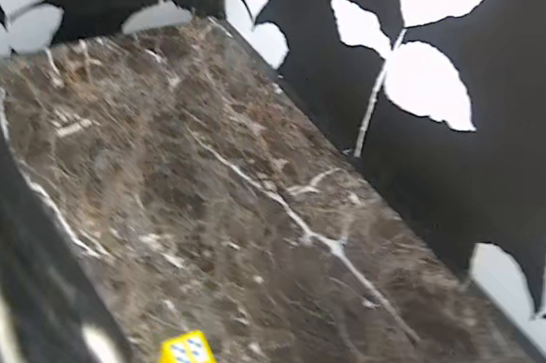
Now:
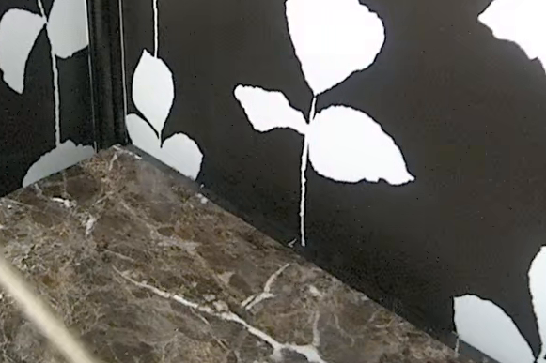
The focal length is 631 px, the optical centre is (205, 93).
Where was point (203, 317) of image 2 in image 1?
[252, 190]
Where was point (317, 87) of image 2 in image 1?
[409, 20]
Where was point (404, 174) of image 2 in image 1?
[466, 123]
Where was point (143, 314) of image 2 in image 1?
[202, 172]
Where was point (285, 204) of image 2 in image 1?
[350, 115]
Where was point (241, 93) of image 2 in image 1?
[337, 3]
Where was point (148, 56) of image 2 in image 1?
out of view
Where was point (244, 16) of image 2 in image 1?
out of view
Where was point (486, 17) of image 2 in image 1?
out of view
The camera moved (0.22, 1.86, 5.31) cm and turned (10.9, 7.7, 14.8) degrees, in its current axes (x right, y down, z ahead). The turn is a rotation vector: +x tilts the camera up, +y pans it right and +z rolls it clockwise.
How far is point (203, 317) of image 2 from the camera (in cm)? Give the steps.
Same point in image 1: (252, 190)
Lens distortion: small, but non-square pixels can throw off triangulation
Depth ≈ 52.8 cm
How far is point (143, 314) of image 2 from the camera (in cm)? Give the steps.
Same point in image 1: (202, 172)
Lens distortion: small, but non-square pixels can throw off triangulation
Depth ≈ 52.9 cm
